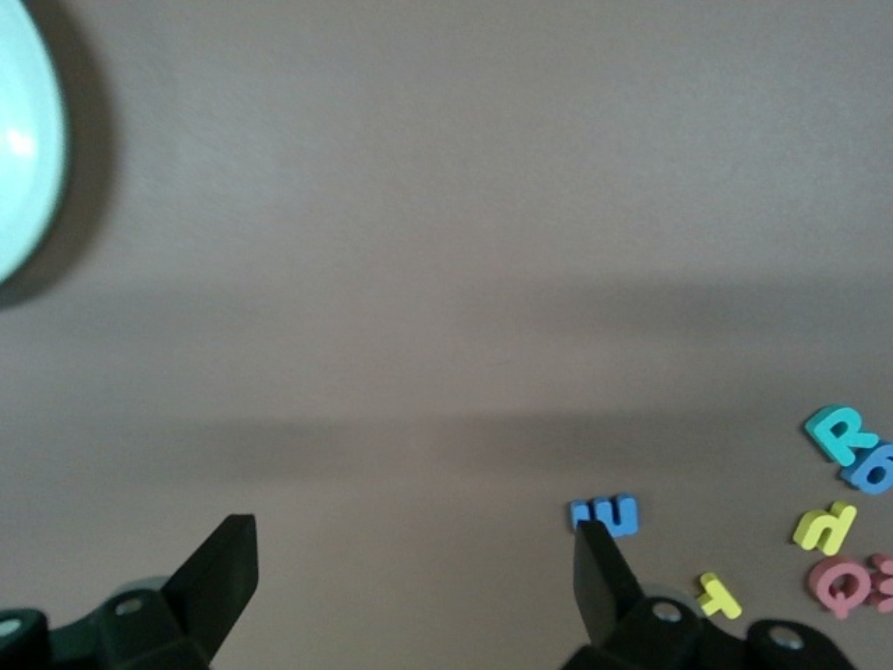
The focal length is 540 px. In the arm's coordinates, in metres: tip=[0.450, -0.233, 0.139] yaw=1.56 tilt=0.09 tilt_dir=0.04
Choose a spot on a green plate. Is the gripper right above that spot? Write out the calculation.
Green plate: at (25, 152)
Where the gripper would land: (431, 403)
Gap right in the picture ≈ -0.201 m
Gap up in the picture ≈ 0.139 m
Picture right, in the arm's axes = (cos(yaw), sin(yaw)) = (cos(1.56), sin(1.56)) = (0.011, 1.000)
Picture up, in the arm's axes = (-sin(yaw), cos(yaw)) = (-1.000, 0.011)
Move = gap right × picture right + gap up × picture up = -0.201 × (0.011, 1.000) + 0.139 × (-1.000, 0.011) = (-0.141, -0.199) m
Goal = tip + move = (0.450, -0.233) + (-0.141, -0.199) = (0.309, -0.432) m
Distance to move = √((-0.141)² + (-0.199)²) = 0.244 m
Lined up (within 0.02 m)? 0.244 ≥ 0.02, so no
